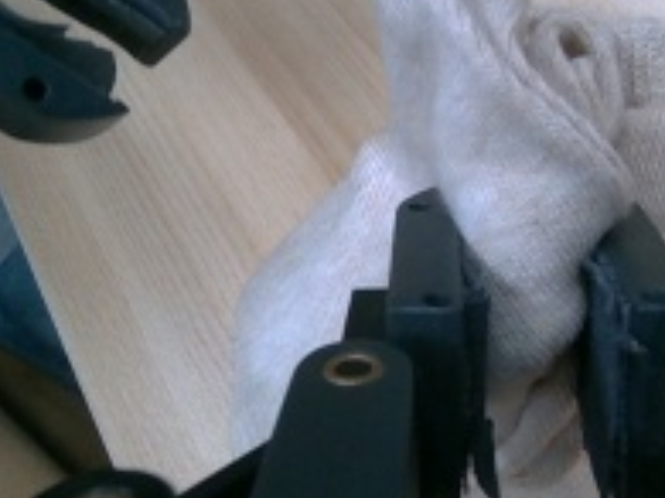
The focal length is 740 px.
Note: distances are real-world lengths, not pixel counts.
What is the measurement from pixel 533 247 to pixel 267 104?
0.13m

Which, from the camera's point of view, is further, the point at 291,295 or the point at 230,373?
the point at 230,373

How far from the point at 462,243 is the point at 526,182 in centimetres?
1.0

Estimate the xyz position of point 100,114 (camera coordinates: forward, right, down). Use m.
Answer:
(0.106, -0.031, -0.019)

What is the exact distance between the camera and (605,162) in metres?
0.08

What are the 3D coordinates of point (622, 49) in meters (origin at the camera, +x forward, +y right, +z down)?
(0.085, 0.035, -0.024)

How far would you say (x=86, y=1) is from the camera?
108 mm

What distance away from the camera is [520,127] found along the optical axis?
0.254ft

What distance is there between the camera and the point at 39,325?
0.981 ft

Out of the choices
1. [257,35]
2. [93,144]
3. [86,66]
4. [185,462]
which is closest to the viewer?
[86,66]

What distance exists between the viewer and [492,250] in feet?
0.26

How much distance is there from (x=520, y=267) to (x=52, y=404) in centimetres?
22.8

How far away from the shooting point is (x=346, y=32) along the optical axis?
0.614 feet

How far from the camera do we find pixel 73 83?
0.10 m

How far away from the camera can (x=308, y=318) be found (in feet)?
0.33

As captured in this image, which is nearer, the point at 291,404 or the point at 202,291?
the point at 291,404

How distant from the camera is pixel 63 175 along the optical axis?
8.89 inches

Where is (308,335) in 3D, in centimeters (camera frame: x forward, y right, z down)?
(10.1, -0.3, 1.1)

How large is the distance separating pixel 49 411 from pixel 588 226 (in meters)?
0.23

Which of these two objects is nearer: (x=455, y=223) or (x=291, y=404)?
(x=291, y=404)

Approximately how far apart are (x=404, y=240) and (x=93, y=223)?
0.15 meters

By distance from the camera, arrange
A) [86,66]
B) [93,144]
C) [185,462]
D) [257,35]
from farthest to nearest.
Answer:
[93,144], [257,35], [185,462], [86,66]

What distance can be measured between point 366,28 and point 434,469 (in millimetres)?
134
